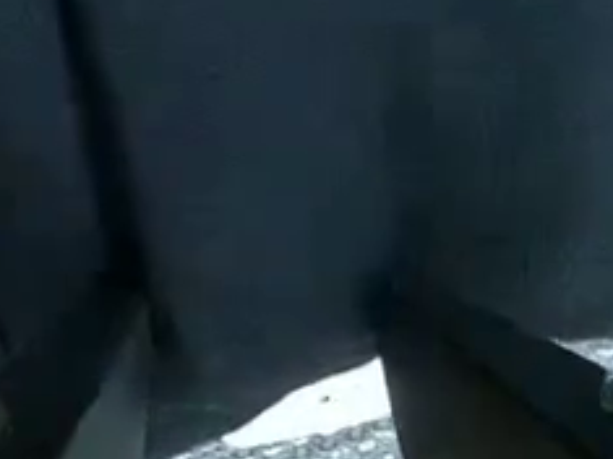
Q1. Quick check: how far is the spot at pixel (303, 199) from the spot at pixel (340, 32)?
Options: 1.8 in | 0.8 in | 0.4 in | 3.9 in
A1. 0.8 in

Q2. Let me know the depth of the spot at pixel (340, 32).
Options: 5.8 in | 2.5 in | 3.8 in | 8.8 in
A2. 3.8 in

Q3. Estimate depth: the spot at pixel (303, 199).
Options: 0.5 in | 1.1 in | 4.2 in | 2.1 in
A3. 4.2 in

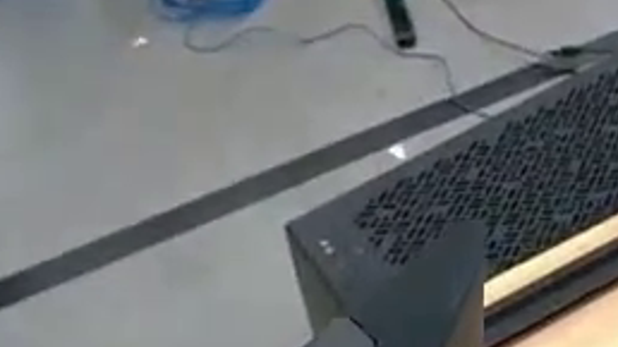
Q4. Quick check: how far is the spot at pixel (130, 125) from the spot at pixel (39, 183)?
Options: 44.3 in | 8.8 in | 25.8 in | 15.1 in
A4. 8.8 in

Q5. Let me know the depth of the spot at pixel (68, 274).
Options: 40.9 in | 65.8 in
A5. 65.8 in

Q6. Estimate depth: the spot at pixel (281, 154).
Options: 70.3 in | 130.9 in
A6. 70.3 in

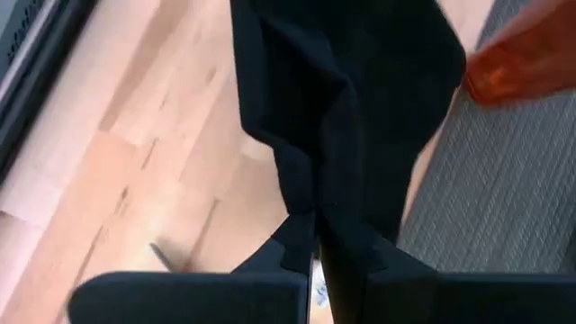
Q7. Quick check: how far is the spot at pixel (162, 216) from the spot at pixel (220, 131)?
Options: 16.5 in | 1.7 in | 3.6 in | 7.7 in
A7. 3.6 in

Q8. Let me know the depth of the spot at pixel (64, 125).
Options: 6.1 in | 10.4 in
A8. 10.4 in

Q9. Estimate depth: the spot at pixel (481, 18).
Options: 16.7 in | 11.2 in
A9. 11.2 in

